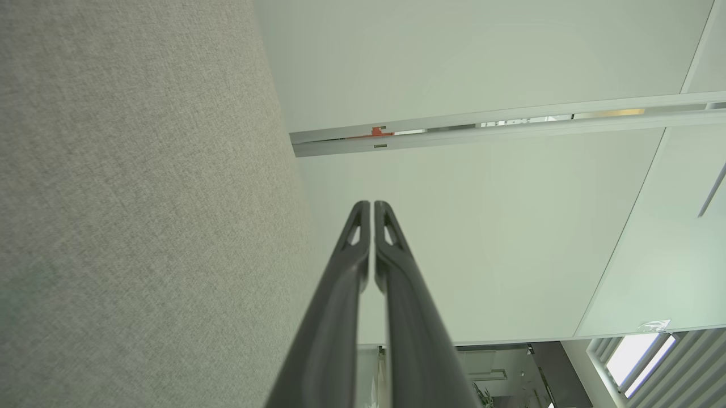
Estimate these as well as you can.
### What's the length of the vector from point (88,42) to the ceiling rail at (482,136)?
738 millimetres

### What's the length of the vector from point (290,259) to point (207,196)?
164 millimetres

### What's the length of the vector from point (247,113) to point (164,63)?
104 millimetres

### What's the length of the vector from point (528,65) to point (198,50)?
664 millimetres

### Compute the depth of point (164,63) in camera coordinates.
181 millimetres

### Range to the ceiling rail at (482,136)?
714 millimetres

